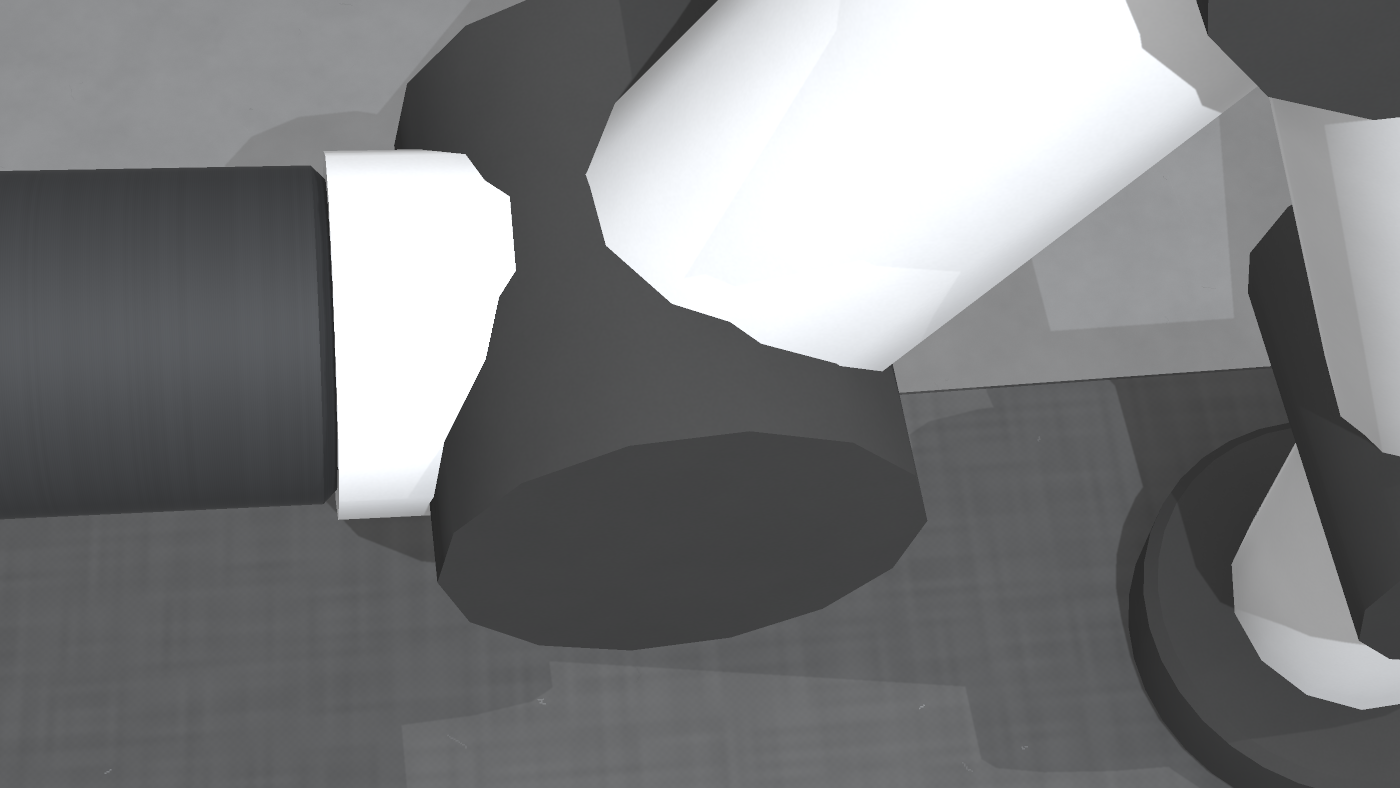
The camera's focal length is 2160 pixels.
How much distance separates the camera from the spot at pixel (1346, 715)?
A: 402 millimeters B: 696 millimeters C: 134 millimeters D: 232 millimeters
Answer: B: 696 millimeters
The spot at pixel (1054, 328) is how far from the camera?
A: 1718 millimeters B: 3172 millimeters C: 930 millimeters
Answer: A: 1718 millimeters
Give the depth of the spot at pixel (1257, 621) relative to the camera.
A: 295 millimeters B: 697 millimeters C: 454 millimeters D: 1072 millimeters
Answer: B: 697 millimeters
